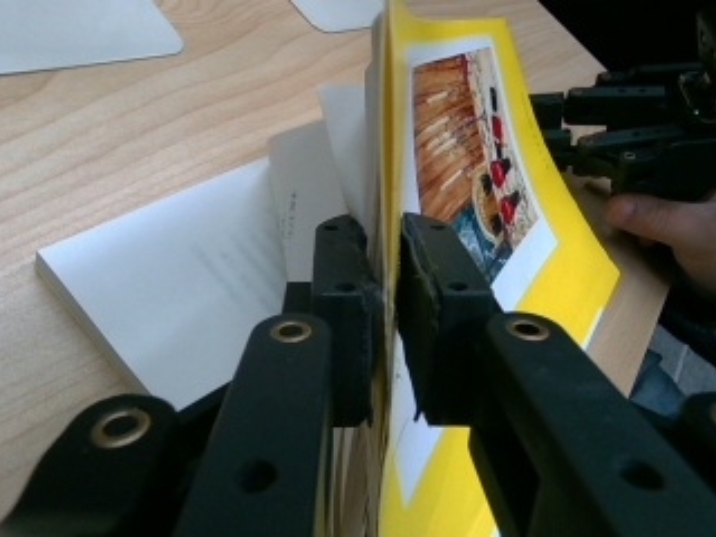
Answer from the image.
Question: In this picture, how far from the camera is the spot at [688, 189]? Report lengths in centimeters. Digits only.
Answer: 26.0

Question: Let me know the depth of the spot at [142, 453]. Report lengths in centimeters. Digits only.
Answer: 5.5

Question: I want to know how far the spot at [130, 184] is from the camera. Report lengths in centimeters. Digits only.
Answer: 16.1

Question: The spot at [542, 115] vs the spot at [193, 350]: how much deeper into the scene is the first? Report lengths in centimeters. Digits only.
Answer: 14.4

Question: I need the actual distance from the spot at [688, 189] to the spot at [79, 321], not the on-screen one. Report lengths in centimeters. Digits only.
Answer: 28.9

